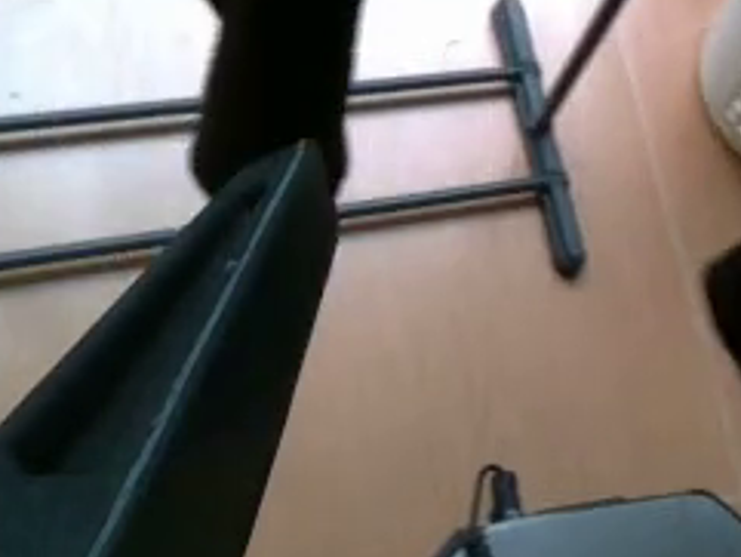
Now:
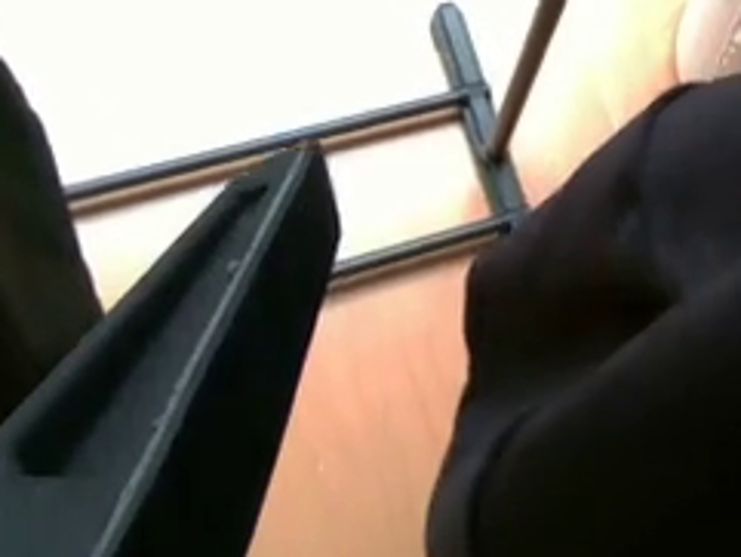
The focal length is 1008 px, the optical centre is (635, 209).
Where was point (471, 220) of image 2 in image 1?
[512, 177]
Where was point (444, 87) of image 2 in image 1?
[499, 63]
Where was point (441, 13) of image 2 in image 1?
[503, 1]
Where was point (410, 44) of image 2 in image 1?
[472, 26]
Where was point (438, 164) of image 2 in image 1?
[486, 128]
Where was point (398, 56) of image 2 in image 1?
[461, 34]
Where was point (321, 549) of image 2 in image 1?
[357, 442]
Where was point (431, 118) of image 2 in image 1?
[485, 88]
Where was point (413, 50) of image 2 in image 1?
[474, 31]
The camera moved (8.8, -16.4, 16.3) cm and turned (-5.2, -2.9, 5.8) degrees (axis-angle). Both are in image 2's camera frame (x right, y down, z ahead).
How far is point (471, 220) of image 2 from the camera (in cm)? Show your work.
Match in image 1: (512, 177)
Lens distortion: small
Without the rotation = (512, 177) rotated by (5.2, 2.9, -5.8) degrees = (556, 96)
Shift in y = 96 - 220 = -124 px
Pixels from centre = 96 - 209 = -113 px
Depth = (focal length × move down - pixels from centre × move ahead) / shift = (1008 × (-16.4) - (-113) × 16.3) / (-124) = (-16531.2 - (-1841.9)) / (-124) = -14689.3 / (-124) = 118.5 cm
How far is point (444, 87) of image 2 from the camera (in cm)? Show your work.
Match in image 1: (499, 63)
Lens distortion: small
Without the rotation = (499, 63) rotated by (5.2, 2.9, -5.8) degrees = (530, -18)
Shift in y = -18 - 87 = -105 px
Pixels from centre = -18 - 209 = -227 px
Depth = (focal length × move down - pixels from centre × move ahead) / shift = (1008 × (-16.4) - (-227) × 16.3) / (-105) = (-16531.2 - (-3700.1)) / (-105) = -12831.1 / (-105) = 122.2 cm
